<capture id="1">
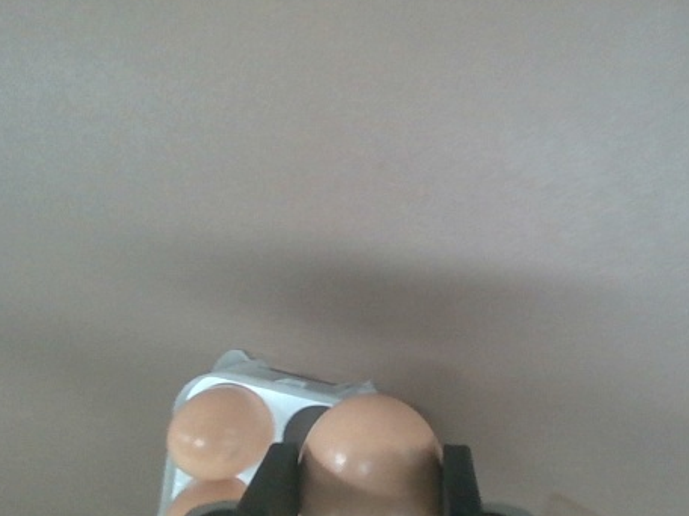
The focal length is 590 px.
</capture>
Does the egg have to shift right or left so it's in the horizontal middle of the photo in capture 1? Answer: right
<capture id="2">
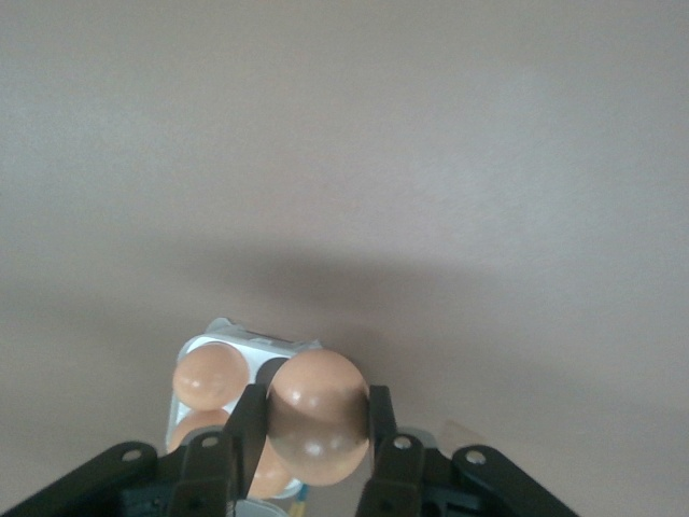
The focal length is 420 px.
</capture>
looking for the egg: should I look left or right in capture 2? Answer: left
